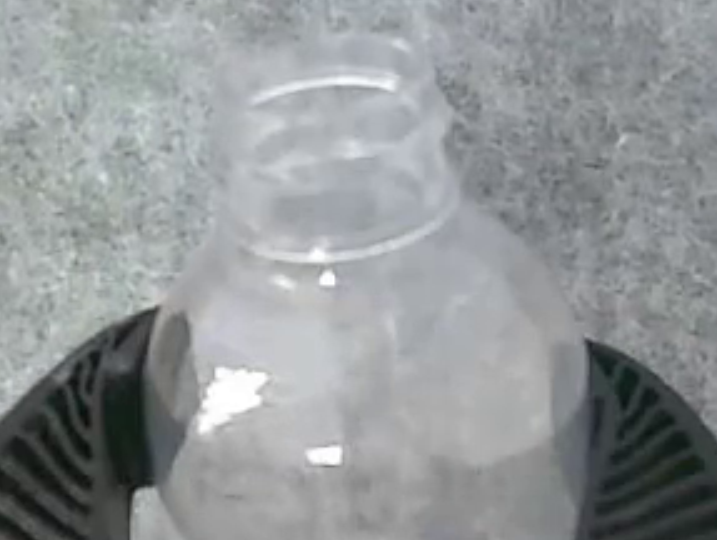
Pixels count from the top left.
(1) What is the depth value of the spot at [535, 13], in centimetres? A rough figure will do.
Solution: ~22 cm
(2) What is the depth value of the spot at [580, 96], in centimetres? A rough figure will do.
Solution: ~21 cm
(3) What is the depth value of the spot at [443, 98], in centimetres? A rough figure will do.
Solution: ~21 cm
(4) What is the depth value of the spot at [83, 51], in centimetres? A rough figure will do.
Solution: ~22 cm
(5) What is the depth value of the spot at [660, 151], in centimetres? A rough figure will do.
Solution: ~21 cm
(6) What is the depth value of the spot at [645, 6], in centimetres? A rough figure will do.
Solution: ~21 cm
